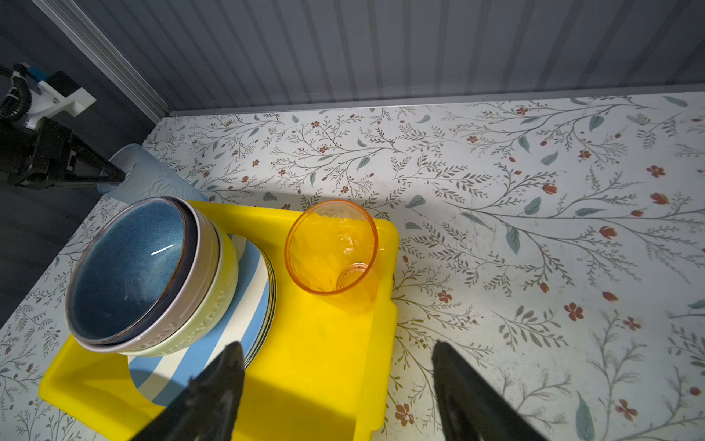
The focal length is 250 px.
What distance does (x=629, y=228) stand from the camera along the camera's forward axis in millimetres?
287

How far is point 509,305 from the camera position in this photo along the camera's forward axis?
11.04 inches

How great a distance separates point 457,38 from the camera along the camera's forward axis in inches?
16.02

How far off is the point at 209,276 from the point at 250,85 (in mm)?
499

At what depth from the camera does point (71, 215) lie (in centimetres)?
58.8

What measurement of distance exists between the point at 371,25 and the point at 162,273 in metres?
0.477

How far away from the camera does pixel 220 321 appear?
0.311 metres

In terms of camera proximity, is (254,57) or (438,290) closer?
(438,290)

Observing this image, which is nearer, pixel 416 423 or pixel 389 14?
pixel 416 423

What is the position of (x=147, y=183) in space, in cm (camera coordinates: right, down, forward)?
(-29.2, -4.5, 37.7)

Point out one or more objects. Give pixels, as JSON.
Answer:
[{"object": "orange tumbler", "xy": [331, 248]}]

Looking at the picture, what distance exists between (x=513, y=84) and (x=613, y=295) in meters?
0.351

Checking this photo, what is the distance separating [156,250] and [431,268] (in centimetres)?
35.6

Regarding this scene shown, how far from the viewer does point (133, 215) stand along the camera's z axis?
29.0 cm

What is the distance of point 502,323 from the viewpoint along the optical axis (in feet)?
0.899

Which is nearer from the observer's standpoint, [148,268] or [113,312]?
[113,312]

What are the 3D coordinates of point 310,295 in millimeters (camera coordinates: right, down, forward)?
(-41, 103, 341)

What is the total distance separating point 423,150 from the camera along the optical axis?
41.8 centimetres
